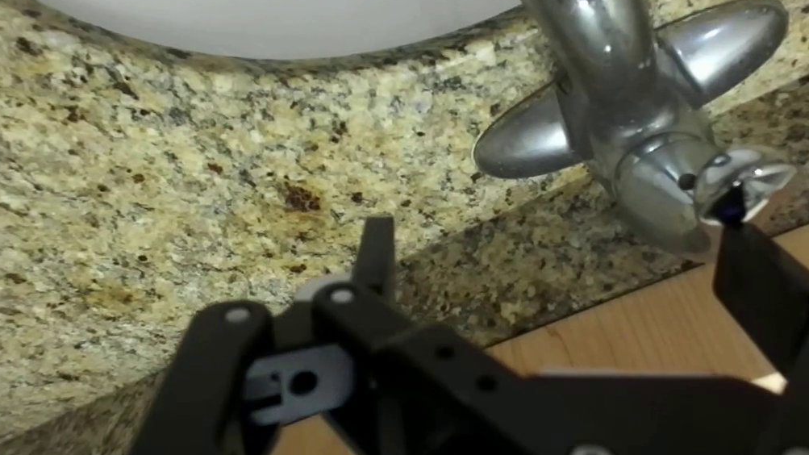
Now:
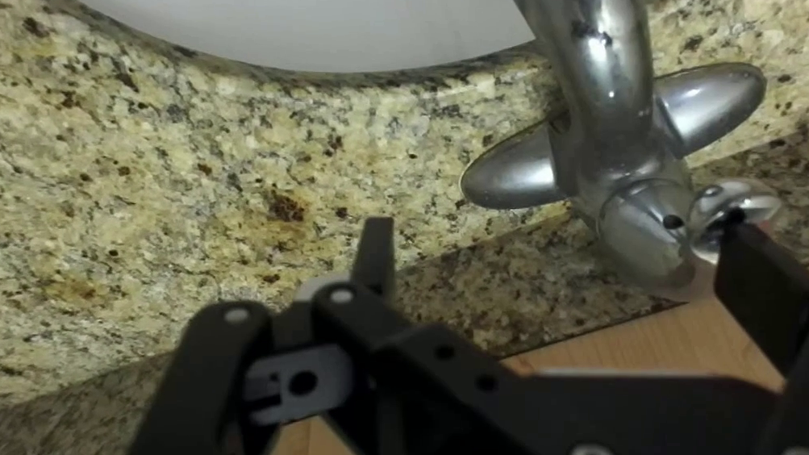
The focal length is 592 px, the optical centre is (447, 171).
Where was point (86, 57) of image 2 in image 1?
[82, 70]
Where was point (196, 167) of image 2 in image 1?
[207, 167]
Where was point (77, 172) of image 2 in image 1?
[94, 183]
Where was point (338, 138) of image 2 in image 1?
[342, 123]
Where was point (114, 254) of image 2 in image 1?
[143, 259]
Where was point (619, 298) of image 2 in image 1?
[647, 259]
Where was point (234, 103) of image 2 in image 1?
[233, 100]
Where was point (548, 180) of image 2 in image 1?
[561, 144]
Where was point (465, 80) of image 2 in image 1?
[463, 50]
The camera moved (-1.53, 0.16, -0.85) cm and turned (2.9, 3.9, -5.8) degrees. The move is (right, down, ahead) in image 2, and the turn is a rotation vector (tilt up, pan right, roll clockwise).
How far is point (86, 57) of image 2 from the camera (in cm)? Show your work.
In image 1: (82, 70)
Lens distortion: small
With the camera's turn undone = (82, 70) rotated by (-2.9, -3.9, 5.8) degrees = (39, 57)
Parallax in x = 39 - 86 = -47 px
Pixels from centre = 39 - 447 = -408 px
Depth = (focal length * move right - pixels from centre * move ahead) / parallax = (592 * (-1.53) - (-408) * (-0.85)) / (-47) = (-905.76 - 346.8) / (-47) = -1252.56 / (-47) = 26.7 cm
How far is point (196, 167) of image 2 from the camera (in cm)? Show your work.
In image 1: (207, 167)
Lens distortion: small
With the camera's turn undone = (207, 167) rotated by (-2.9, -3.9, 5.8) degrees = (159, 170)
Parallax in x = 159 - 196 = -37 px
Pixels from centre = 159 - 447 = -288 px
Depth = (focal length * move right - pixels from centre * move ahead) / parallax = (592 * (-1.53) - (-288) * (-0.85)) / (-37) = (-905.76 - 244.8) / (-37) = -1150.56 / (-37) = 31.1 cm
